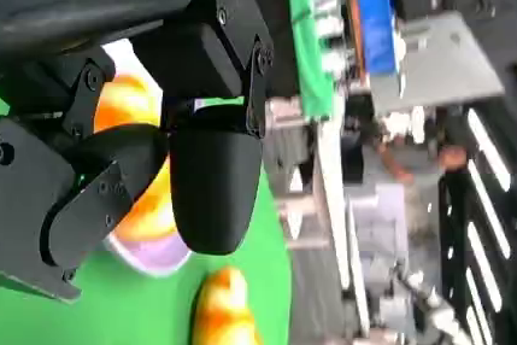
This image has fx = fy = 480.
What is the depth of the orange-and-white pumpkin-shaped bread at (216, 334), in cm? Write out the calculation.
True span ≈ 5.3 cm
Edge pixels: (192, 341), (254, 324)
Span in pixels = sqrt((254 - 192)^2 + (341 - 324)^2) = 64 px
Distance from the camera = focal length * true span / span in pixels = 480 * 5.3 / 64 = 39.8 cm
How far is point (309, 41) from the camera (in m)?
1.07
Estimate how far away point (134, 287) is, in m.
0.31
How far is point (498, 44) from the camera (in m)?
2.15
